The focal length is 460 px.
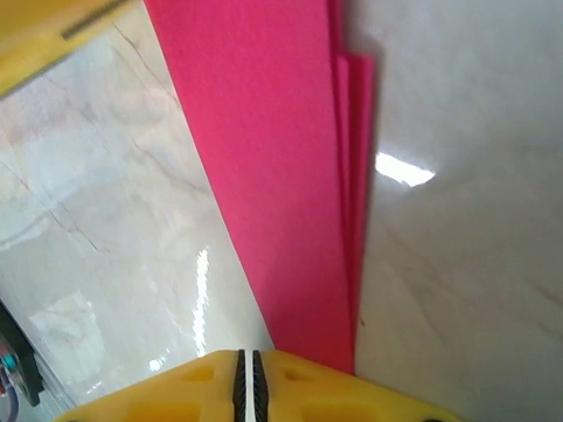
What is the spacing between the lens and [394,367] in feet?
0.236

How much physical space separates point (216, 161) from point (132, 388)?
0.040 m

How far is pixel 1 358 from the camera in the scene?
0.329m

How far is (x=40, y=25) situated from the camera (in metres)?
0.050

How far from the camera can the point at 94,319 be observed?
0.560ft

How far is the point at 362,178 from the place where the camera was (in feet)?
0.201

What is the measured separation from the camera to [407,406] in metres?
0.069

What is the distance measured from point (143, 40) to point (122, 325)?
101 millimetres

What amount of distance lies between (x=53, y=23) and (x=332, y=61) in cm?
3.4

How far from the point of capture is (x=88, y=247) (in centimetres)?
14.5

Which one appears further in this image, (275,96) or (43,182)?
(43,182)

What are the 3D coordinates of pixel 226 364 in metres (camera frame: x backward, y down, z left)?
(-0.082, 0.027, 0.010)

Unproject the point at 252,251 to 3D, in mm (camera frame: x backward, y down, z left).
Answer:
(-82, 7, 5)

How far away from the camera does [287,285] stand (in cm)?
8.0

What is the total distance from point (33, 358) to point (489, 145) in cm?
33.8

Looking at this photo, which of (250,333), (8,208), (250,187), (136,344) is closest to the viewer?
(250,187)

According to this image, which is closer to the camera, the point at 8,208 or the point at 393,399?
the point at 393,399

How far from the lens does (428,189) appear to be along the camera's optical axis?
0.057m

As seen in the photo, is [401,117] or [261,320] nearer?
[401,117]

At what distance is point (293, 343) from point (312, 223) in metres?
0.027

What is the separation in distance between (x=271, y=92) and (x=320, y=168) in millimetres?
13

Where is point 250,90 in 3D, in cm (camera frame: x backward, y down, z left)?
(-6.7, -1.8, 0.5)

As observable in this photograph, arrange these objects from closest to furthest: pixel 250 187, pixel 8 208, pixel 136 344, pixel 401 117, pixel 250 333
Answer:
pixel 401 117
pixel 250 187
pixel 250 333
pixel 136 344
pixel 8 208
